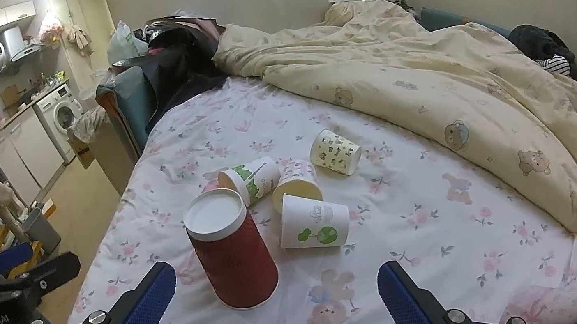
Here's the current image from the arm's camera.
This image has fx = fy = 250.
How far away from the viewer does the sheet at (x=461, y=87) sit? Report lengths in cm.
~44.1 centimetres

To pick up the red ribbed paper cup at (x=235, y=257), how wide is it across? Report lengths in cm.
~6.4 centimetres

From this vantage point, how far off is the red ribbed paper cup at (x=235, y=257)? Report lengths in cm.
~22.6 centimetres

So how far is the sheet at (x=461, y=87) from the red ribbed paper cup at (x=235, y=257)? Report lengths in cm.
~60.6 centimetres

